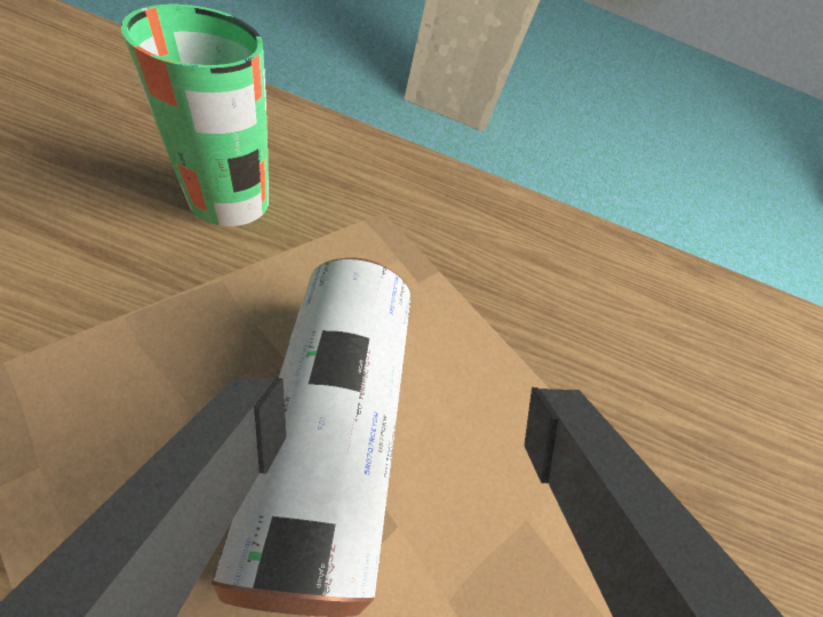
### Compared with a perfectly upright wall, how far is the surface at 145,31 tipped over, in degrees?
1°

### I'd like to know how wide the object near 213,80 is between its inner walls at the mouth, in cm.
5.2 cm

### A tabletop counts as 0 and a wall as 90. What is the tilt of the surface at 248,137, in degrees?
88°

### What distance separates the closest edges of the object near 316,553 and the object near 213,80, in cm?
7.3 cm

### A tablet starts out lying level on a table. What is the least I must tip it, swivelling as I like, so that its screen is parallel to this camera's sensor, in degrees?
36°

